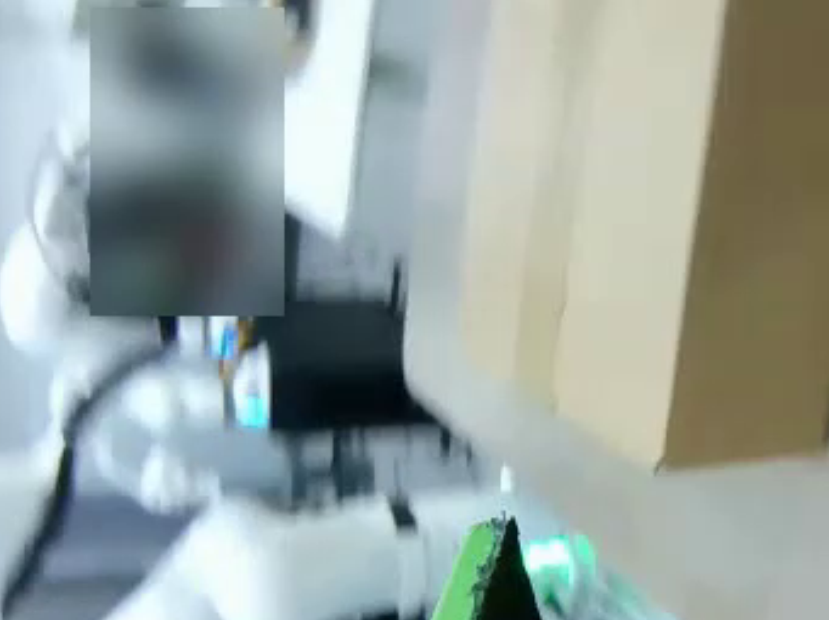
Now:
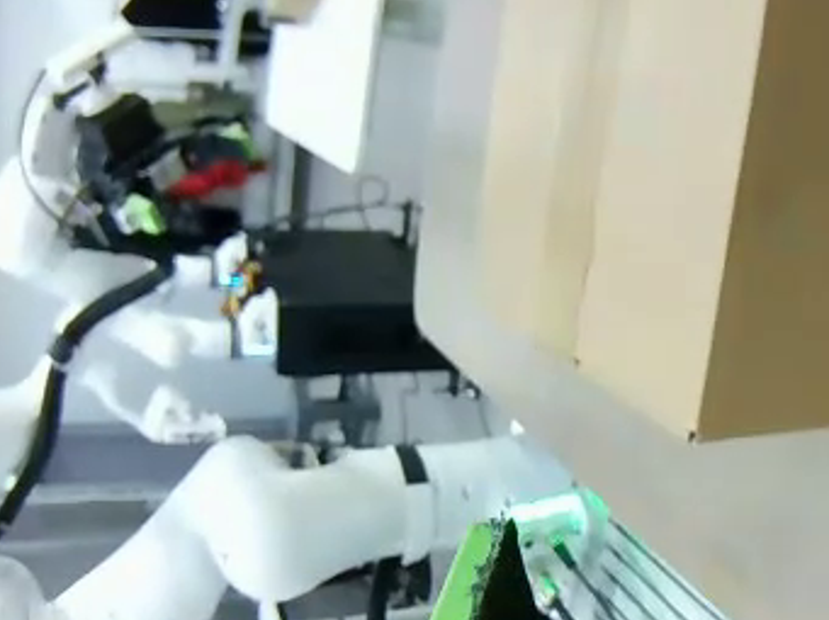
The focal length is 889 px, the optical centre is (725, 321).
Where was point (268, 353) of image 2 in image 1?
[261, 420]
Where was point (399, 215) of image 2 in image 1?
[388, 283]
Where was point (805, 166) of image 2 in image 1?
[762, 205]
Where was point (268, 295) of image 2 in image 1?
[261, 349]
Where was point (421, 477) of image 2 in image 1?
[412, 527]
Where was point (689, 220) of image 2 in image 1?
[653, 259]
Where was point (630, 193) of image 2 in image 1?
[599, 236]
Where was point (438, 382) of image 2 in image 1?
[430, 448]
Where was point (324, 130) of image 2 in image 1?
[313, 188]
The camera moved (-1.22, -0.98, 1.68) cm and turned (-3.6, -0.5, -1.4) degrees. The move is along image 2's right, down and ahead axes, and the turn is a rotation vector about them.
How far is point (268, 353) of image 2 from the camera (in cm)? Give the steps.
In image 1: (261, 420)
Lens distortion: too large to triangulate
Estimated depth ~ 232.0 cm
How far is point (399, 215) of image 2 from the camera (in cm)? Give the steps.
In image 1: (388, 283)
Lens distortion: too large to triangulate
Estimated depth ~ 324.3 cm
